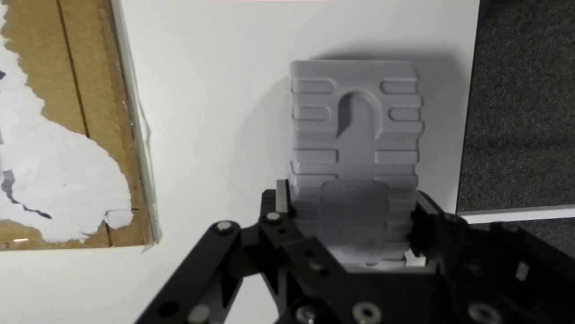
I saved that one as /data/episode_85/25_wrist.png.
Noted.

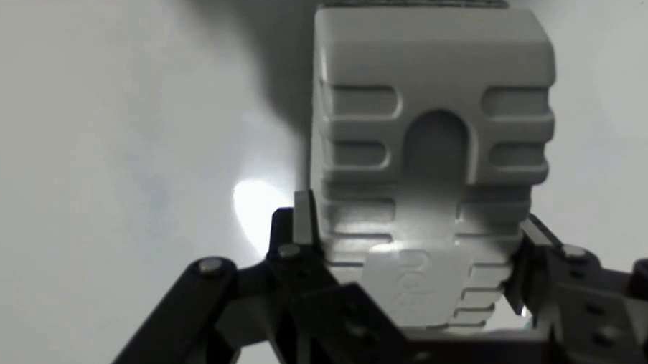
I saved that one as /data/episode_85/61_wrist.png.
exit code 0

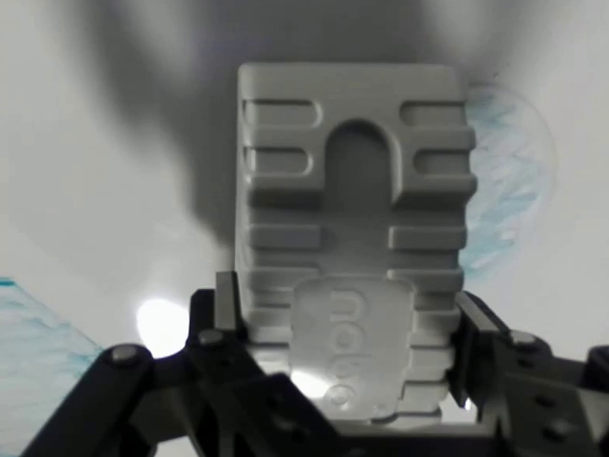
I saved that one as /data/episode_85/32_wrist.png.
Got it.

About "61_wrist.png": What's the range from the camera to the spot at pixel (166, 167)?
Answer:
19.5 centimetres
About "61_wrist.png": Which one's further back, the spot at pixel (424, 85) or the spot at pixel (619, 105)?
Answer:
the spot at pixel (619, 105)
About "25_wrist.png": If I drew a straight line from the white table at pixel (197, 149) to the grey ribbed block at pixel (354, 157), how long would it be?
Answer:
9.7 centimetres
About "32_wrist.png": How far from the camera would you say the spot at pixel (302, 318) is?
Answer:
13.9 centimetres
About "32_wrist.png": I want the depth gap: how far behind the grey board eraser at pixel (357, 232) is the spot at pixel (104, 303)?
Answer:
4.9 centimetres
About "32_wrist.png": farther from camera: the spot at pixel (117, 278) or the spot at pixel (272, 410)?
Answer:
the spot at pixel (117, 278)
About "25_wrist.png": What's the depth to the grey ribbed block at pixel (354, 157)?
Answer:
13.6 centimetres
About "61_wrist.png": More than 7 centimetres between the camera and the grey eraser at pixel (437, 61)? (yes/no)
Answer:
yes
